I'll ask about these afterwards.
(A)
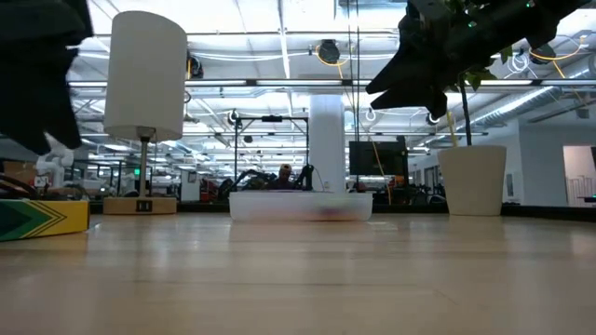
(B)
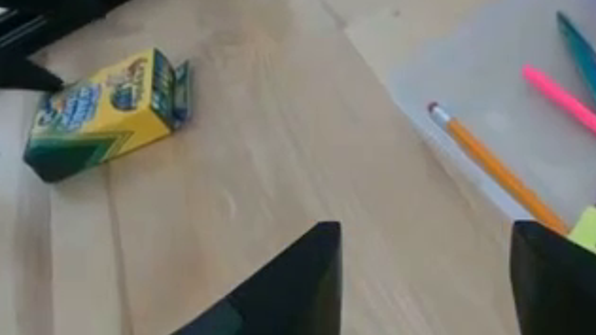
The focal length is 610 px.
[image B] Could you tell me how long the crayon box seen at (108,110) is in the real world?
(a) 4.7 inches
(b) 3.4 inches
a
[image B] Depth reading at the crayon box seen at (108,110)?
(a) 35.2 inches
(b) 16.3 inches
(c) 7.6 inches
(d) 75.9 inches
b
